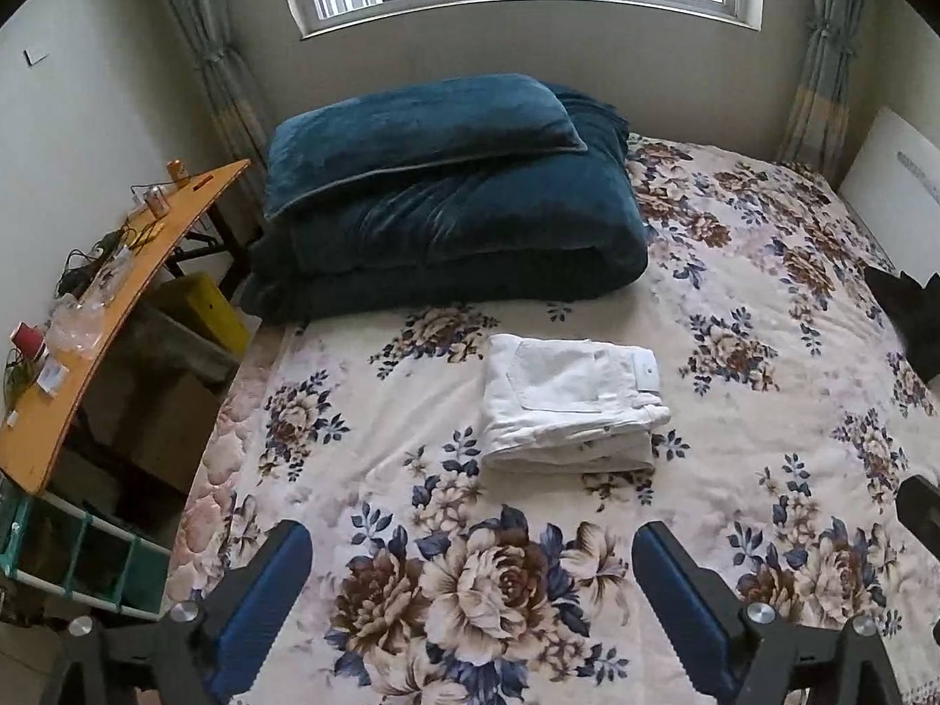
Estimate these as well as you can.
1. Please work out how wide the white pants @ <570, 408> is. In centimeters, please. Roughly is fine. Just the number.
28
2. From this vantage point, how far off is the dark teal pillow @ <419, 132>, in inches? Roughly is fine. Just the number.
28
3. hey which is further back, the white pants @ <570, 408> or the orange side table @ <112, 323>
orange side table
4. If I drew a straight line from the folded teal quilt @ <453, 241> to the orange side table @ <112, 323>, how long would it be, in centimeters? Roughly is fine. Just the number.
82
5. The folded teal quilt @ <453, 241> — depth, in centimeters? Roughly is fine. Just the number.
72
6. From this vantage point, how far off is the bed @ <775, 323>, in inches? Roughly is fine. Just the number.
27
